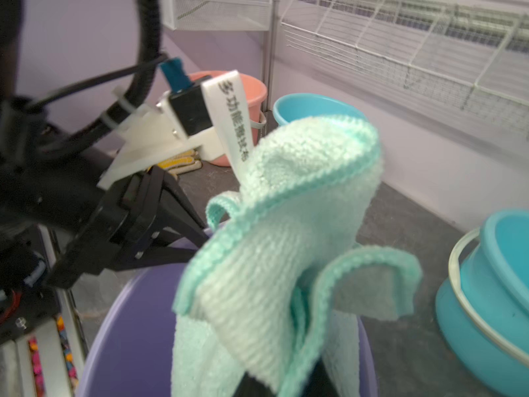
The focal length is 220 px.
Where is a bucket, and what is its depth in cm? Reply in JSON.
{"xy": [516, 303], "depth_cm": 25.6}
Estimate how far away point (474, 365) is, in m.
0.321
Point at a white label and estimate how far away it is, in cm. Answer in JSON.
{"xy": [223, 90], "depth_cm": 12.4}
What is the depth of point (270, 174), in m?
0.066
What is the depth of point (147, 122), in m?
0.143
